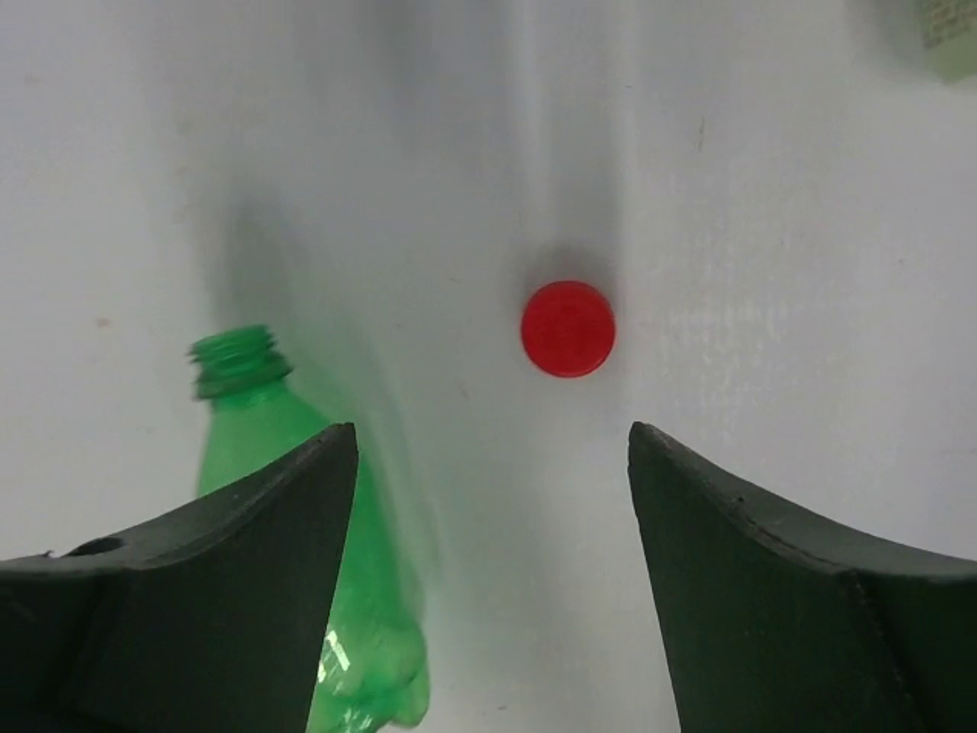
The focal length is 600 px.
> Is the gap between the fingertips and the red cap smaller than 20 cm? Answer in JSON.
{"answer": true}
